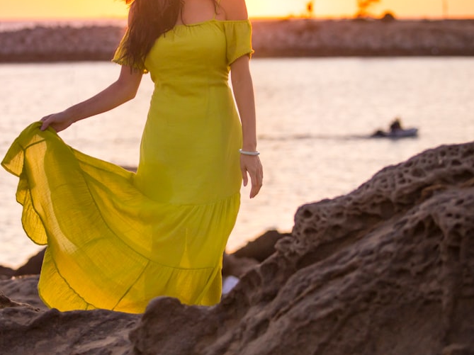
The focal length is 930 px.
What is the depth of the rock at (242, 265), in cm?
766.0
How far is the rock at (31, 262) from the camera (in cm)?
752.0
